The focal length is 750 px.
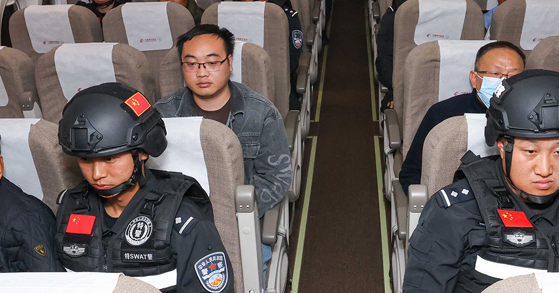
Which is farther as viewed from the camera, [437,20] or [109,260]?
[437,20]

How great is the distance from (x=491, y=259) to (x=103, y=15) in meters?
4.83

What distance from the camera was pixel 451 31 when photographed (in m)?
5.32

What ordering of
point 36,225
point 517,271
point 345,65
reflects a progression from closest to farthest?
point 517,271, point 36,225, point 345,65

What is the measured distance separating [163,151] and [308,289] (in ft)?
6.69

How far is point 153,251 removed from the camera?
2.75 metres

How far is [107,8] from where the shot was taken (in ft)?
22.8

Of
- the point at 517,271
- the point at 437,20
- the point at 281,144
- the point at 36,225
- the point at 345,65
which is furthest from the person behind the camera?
the point at 345,65

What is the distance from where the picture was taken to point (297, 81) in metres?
5.86

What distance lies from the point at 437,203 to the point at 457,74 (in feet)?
5.65

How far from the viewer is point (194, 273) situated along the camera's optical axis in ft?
8.92

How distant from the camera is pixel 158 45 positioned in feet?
19.1

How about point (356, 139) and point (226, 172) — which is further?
point (356, 139)

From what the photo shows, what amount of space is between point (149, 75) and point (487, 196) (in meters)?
2.71

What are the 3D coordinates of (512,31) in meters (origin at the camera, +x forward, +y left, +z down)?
(5.22, -1.68, -0.82)

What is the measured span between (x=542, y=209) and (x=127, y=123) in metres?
1.54

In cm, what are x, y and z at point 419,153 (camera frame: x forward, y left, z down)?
(388, -74, 4)

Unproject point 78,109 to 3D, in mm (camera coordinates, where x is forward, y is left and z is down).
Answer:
(2844, 725, -140)

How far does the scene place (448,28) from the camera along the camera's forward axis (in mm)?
5303

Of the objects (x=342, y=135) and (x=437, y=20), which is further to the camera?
(x=342, y=135)

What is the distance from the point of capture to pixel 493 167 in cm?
270

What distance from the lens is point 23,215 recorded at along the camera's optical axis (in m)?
3.05

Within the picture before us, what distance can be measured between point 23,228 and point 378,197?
3.41m
